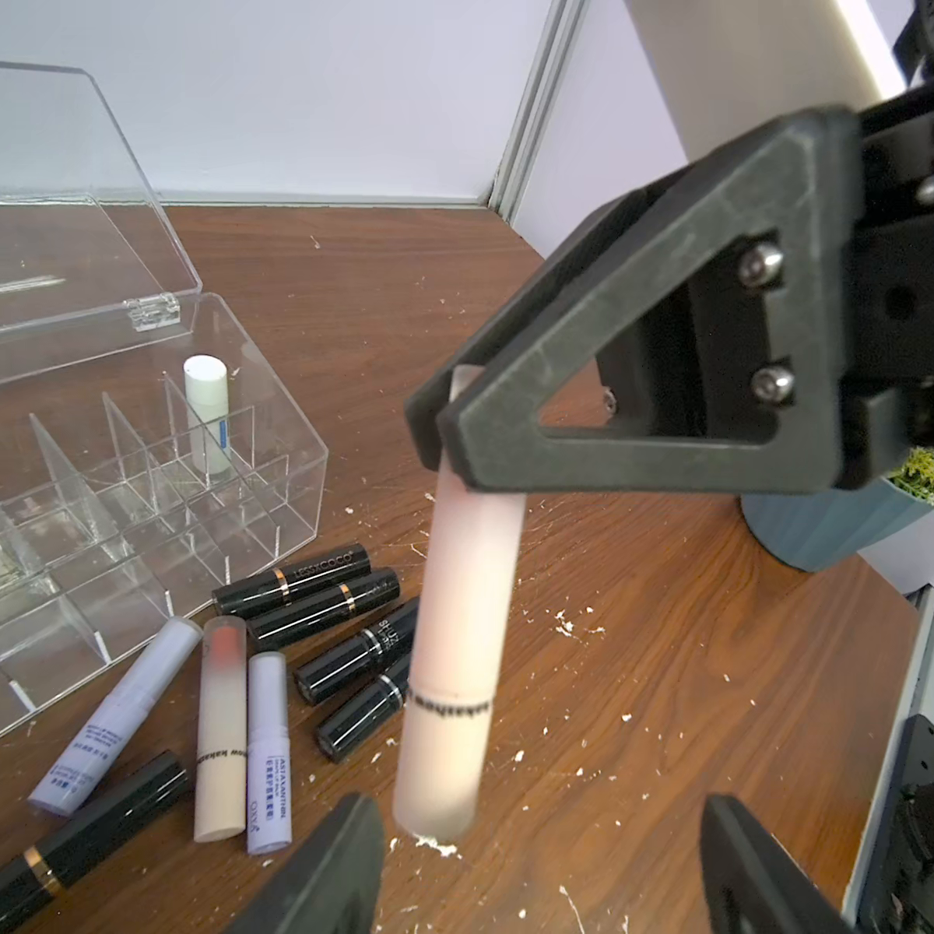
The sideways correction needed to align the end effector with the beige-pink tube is 1.5 cm to the left.
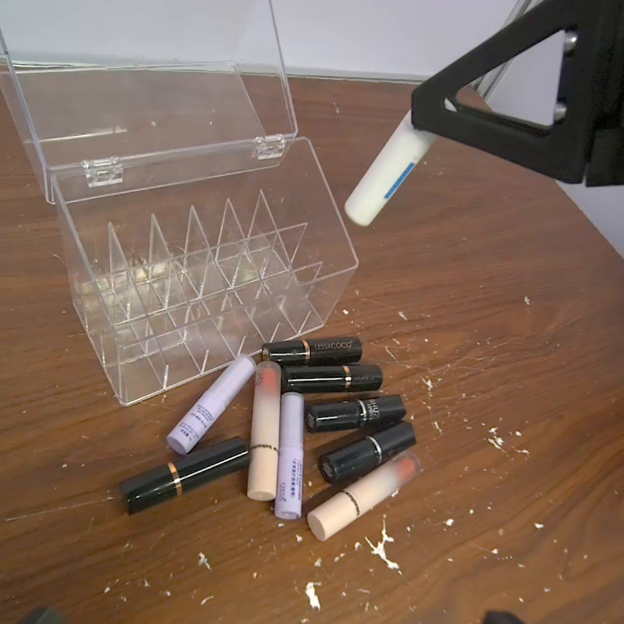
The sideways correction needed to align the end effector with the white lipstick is 6.3 cm to the right.
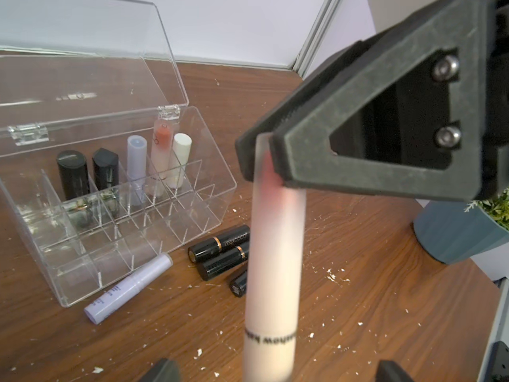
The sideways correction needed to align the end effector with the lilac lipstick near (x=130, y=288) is 13.0 cm to the left.
